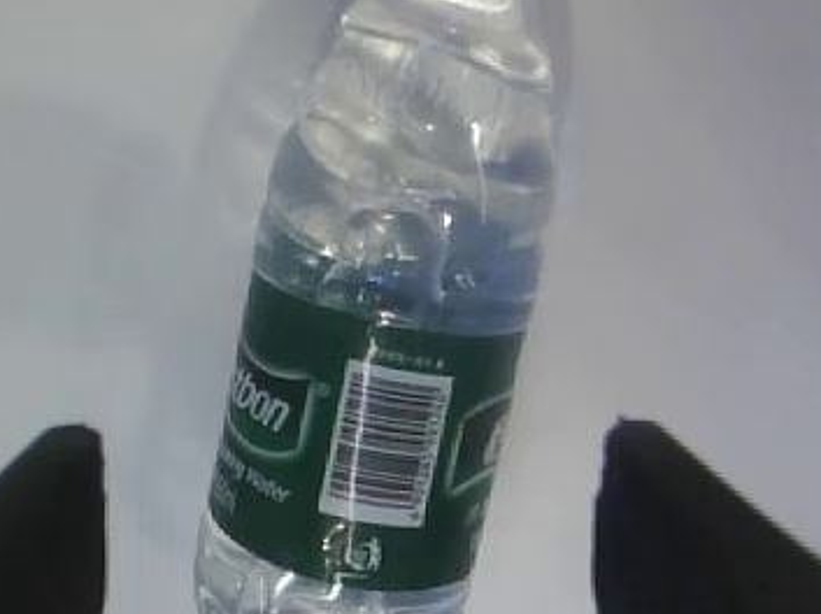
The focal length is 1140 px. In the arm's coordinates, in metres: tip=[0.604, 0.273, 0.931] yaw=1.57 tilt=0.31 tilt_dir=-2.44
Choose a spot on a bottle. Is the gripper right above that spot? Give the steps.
Bottle: at (410, 182)
Going straight down, the gripper lands at: (448, 302)
Offset right in the picture ≈ -0.008 m
Offset up in the picture ≈ 0.023 m
Picture right, in the arm's axes = (cos(yaw), sin(yaw)) = (cos(1.57), sin(1.57)) = (0.001, 1.000)
Picture up, in the arm's axes = (-sin(yaw), cos(yaw)) = (-1.000, 0.001)
Move = offset right × picture right + offset up × picture up = -0.008 × (0.001, 1.000) + 0.023 × (-1.000, 0.001) = (-0.023, -0.008) m
Target = tip + move = (0.604, 0.273) + (-0.023, -0.008) = (0.581, 0.265) m
Length of the move = √((-0.023)² + (-0.008)²) = 0.024 m
Lined up (within 0.02 m)? 0.024 ≥ 0.02, so no
